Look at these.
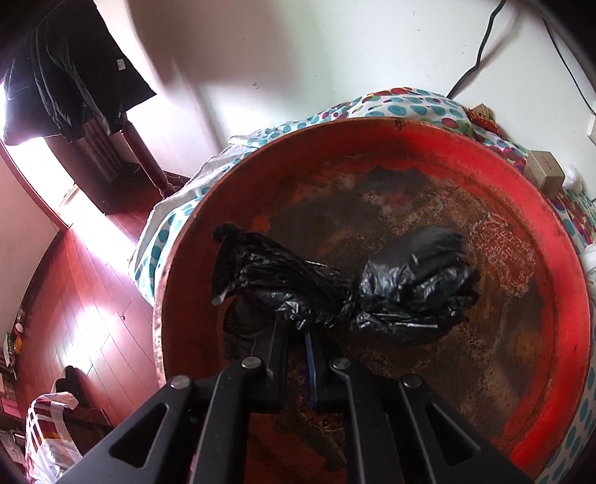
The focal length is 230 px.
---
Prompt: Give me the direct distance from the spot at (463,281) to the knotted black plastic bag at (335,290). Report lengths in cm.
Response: 6.0 centimetres

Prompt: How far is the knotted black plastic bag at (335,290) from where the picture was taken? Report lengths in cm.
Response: 10.6 centimetres

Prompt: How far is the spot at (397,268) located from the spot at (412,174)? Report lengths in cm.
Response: 14.6 centimetres

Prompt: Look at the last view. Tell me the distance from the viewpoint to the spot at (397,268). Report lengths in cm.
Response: 9.3 centimetres

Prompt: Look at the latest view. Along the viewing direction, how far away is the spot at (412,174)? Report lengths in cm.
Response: 18.9 centimetres

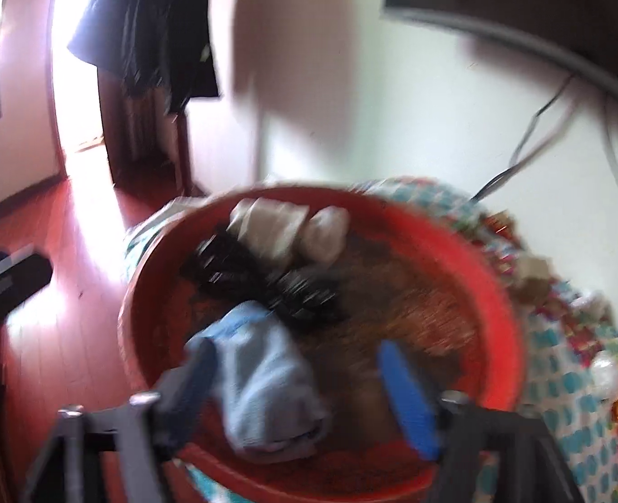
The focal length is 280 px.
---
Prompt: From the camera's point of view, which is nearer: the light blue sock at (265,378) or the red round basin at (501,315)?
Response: the light blue sock

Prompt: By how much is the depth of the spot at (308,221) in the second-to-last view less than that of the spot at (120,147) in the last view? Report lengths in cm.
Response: 153.8 centimetres

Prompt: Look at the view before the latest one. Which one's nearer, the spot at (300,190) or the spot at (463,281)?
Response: the spot at (463,281)

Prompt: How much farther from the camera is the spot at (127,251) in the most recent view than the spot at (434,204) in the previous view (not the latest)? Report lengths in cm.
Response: 30.7 centimetres

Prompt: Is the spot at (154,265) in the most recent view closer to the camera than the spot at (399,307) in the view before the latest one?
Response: no

